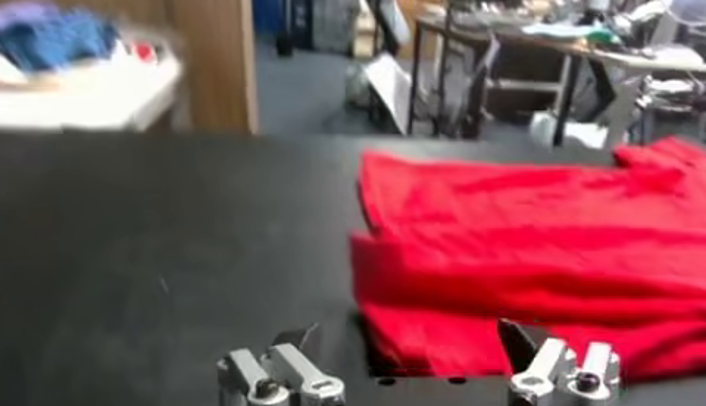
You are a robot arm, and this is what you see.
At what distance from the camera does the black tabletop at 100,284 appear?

29.4 centimetres

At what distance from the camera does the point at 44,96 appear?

65.8 centimetres

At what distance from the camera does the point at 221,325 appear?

26.6 centimetres

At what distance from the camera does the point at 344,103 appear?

392.5 centimetres

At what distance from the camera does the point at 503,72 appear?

389.5 centimetres

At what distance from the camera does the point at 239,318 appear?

27.3 centimetres

